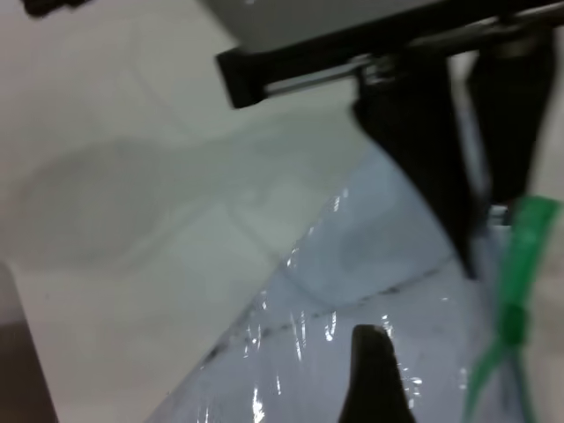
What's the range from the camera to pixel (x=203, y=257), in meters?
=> 0.38 meters
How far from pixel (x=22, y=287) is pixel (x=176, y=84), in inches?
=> 8 inches
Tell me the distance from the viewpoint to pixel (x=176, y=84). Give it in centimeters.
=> 46 centimeters
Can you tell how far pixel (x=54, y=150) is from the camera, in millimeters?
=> 470 millimeters
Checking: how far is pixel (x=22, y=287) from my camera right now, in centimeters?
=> 41 centimeters
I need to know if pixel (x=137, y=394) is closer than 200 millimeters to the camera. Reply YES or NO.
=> NO
